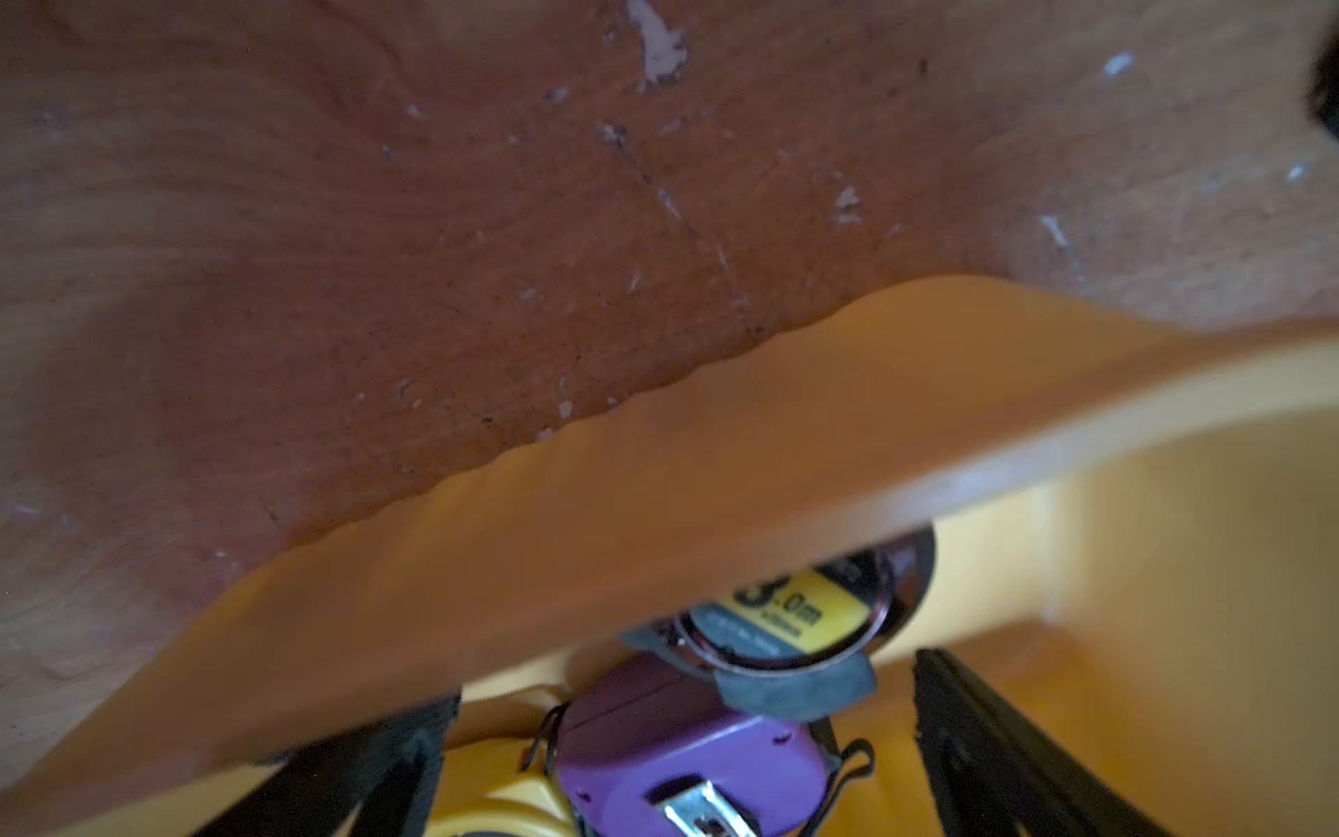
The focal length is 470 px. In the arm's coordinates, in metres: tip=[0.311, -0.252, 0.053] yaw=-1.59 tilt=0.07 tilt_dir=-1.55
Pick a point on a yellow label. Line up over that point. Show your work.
Yellow label: at (802, 608)
Where the gripper would land: (663, 543)
Offset right in the image ≈ 0.023 m
Offset up in the image ≈ 0.020 m (as if seen from straight overhead; perspective puts the point's pixel below the landing spot)
Image right, in the arm's axes = (cos(yaw), sin(yaw)) = (cos(-1.59), sin(-1.59)) = (-0.019, -1.000)
Image up, in the arm's axes = (-sin(yaw), cos(yaw)) = (1.000, -0.019)
Move = offset right × image right + offset up × image up = 0.023 × (-0.019, -1.000) + 0.020 × (1.000, -0.019) = (0.020, -0.023) m
Goal = tip + move = (0.311, -0.252) + (0.020, -0.023) = (0.331, -0.275) m
Distance to move = √(0.020² + (-0.023)²) = 0.030 m
Lined up to begin with (within 0.02 m)? 0.030 ≥ 0.02, so no
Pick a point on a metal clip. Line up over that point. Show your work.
Metal clip: at (699, 809)
Where the gripper would land: (663, 543)
Offset right in the image ≈ 0.007 m
Offset up in the image ≈ -0.059 m
Image right, in the arm's axes = (cos(yaw), sin(yaw)) = (cos(-1.59), sin(-1.59)) = (-0.019, -1.000)
Image up, in the arm's axes = (-sin(yaw), cos(yaw)) = (1.000, -0.019)
Move = offset right × image right + offset up × image up = 0.007 × (-0.019, -1.000) + (-0.059) × (1.000, -0.019) = (-0.059, -0.006) m
Goal = tip + move = (0.311, -0.252) + (-0.059, -0.006) = (0.252, -0.258) m
Distance to move = √((-0.059)² + (-0.006)²) = 0.059 m
Lined up to begin with (within 0.02 m)? 0.059 ≥ 0.02, so no
